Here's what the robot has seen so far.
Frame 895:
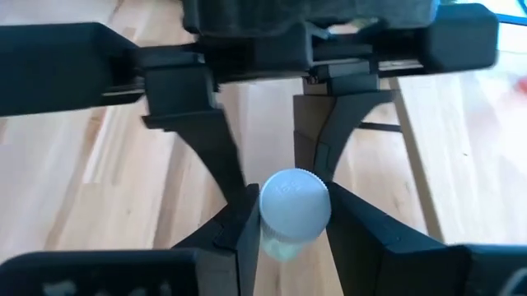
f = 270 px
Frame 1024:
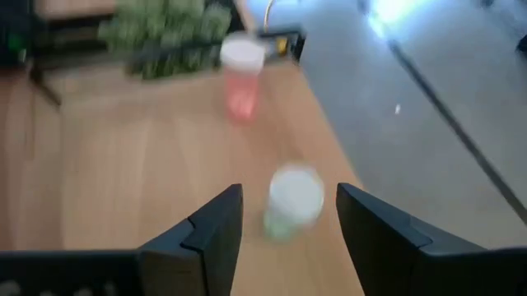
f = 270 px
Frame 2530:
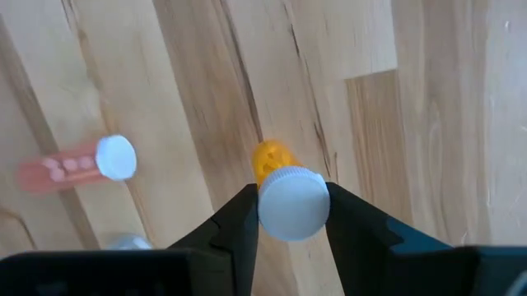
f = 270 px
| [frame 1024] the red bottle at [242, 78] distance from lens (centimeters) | 17.7 |
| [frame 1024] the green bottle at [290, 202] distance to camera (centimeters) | 12.1 |
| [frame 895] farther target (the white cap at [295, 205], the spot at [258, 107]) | spot at [258, 107] |
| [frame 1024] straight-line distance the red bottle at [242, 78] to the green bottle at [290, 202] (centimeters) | 9.5 |
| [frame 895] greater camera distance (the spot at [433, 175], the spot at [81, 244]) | spot at [81, 244] |
